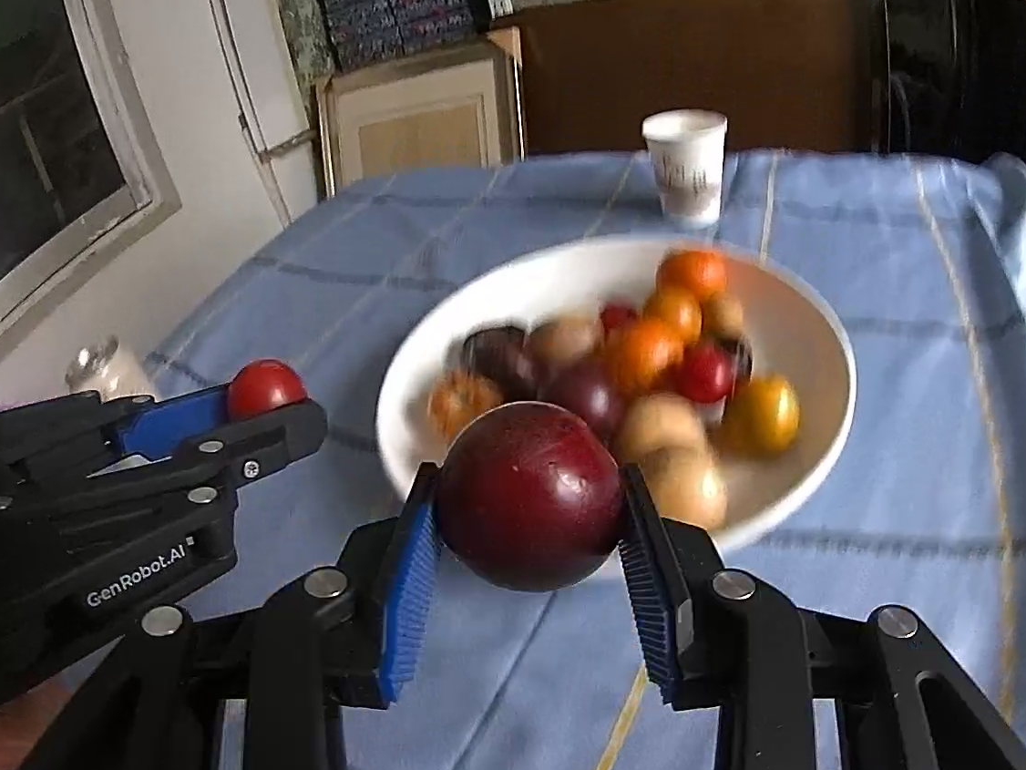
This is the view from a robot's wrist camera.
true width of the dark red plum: 3.8 cm
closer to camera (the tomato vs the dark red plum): the dark red plum
